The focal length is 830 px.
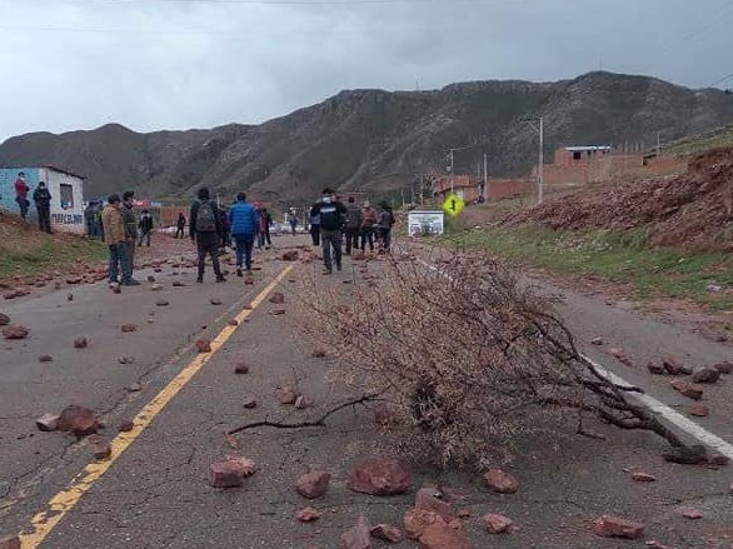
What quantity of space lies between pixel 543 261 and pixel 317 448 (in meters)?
18.1

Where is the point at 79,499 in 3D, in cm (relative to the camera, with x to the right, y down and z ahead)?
(-158, 124, 443)

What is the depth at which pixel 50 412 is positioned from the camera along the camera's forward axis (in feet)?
21.2

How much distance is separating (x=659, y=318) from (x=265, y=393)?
7197 mm

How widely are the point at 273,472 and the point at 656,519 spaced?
217 centimetres

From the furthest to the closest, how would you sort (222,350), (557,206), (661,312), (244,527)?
(557,206) > (661,312) > (222,350) > (244,527)

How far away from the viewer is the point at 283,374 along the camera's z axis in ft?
25.6

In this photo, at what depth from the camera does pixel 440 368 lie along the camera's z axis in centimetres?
495

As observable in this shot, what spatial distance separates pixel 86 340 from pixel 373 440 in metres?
5.53

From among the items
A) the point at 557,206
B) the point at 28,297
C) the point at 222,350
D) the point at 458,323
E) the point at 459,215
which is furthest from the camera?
the point at 459,215

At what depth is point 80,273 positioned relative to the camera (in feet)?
73.6

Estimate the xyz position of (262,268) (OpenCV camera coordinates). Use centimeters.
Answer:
(-289, -16, 2288)

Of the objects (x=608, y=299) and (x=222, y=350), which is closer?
(x=222, y=350)

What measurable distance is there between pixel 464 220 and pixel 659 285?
32.0 meters

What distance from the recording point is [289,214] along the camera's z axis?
64.1 meters

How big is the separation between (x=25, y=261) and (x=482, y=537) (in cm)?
2300

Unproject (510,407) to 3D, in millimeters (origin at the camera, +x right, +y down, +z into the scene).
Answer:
(881, 812, 5032)

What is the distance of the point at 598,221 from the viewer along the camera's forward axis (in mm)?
24385

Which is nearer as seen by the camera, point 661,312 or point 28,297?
point 661,312

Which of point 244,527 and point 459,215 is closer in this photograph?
point 244,527

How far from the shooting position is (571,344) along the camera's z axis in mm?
5467

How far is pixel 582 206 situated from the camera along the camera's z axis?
89.8 feet

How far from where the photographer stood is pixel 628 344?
961 centimetres
